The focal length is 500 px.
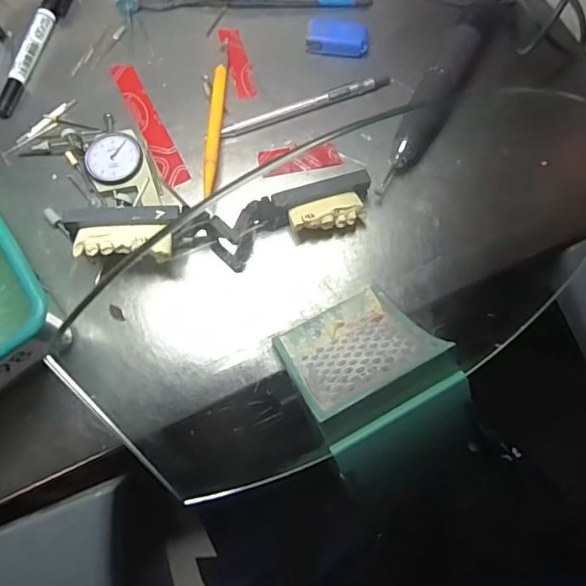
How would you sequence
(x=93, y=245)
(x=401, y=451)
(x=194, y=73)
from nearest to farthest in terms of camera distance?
(x=93, y=245), (x=194, y=73), (x=401, y=451)

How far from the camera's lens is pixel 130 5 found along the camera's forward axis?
37.4 cm

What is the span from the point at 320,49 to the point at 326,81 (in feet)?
0.082

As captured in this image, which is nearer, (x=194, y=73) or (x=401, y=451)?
(x=194, y=73)

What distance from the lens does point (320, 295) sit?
0.320 meters

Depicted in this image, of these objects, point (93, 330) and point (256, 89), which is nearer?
point (93, 330)

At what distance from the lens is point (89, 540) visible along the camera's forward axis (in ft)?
1.005

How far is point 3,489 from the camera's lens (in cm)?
29.8

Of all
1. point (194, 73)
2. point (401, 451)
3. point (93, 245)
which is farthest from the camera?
point (401, 451)

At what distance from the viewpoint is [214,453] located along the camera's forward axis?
1.395ft

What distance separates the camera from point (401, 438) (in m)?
0.433

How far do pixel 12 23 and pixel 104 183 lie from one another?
18.4 centimetres

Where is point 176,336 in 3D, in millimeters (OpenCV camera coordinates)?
(-71, 26, 313)

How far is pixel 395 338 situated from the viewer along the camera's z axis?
272mm

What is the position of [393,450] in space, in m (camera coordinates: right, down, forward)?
(0.087, 0.133, 0.432)

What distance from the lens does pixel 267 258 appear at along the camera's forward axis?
32.7 cm

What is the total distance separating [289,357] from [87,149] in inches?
7.77

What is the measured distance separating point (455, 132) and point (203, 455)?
32.1cm

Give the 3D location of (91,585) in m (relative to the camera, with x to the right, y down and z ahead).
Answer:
(-0.116, 0.169, 0.309)

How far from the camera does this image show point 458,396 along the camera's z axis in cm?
42.7

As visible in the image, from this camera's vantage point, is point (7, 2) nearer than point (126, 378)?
No

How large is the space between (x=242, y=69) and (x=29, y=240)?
7.49 inches

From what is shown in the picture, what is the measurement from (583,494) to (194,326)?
31.6cm
